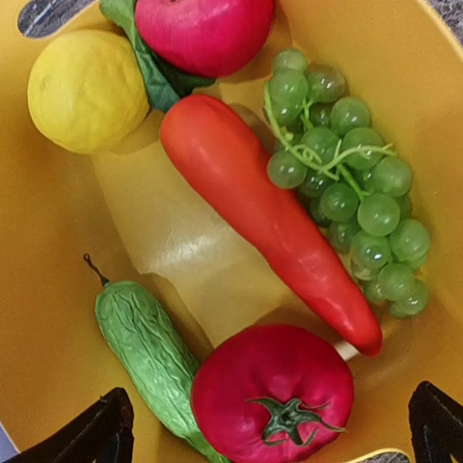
fingertips to the yellow lemon at (87, 92): 16 centimeters
fingertip-to-green leaf at (169, 84) distance: 16 centimeters
the red apple at (207, 38) lateral side relative to the gripper: left
